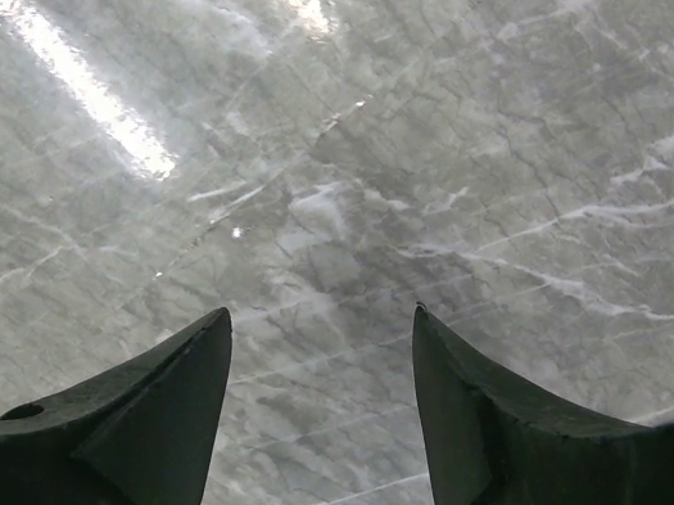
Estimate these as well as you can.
> For this image, determine the depth of pixel (551, 122). (Unit: millimetres) Answer in JSON.
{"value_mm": 195}
> Tell me the distance between the camera and pixel (467, 220). (Unit: millimetres) Answer in JSON.
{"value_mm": 205}
> what is distance of pixel (438, 283) to the camera
(Unit: millimetres) Answer in JSON.
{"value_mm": 212}
